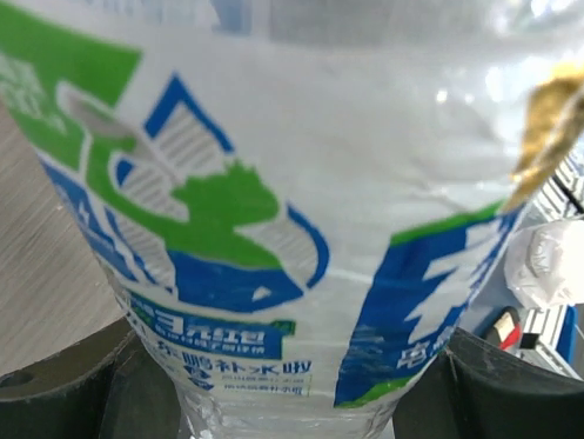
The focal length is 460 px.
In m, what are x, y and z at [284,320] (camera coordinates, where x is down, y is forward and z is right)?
(0.016, 0.072, -0.001)

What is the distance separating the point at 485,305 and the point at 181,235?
0.72 m

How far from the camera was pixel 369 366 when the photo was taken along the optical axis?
8.4 centimetres

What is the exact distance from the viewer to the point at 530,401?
0.05m

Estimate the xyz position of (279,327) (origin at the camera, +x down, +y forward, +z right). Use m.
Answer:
(0.017, 0.073, -0.002)

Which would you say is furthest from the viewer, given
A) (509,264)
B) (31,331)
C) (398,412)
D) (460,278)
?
(509,264)

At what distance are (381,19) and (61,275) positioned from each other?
1.418 ft

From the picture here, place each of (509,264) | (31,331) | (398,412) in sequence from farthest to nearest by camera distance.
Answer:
(509,264), (31,331), (398,412)

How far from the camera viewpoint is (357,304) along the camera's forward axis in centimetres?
6.9

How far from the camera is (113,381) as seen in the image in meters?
0.08

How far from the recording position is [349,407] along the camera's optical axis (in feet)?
0.33

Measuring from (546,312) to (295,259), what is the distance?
2.813ft

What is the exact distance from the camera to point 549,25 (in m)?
0.04

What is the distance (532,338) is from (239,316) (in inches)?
30.24

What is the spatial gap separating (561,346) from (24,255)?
0.85m

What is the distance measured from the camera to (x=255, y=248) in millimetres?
61

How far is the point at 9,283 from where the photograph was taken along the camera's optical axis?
39.1 centimetres

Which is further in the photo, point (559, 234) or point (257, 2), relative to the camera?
point (559, 234)

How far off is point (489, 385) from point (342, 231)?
0.03m

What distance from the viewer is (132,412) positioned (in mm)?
90

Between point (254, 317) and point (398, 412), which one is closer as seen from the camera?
point (254, 317)

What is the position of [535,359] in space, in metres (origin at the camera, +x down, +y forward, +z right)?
(0.227, 0.733, 0.396)

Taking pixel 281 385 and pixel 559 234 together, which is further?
pixel 559 234
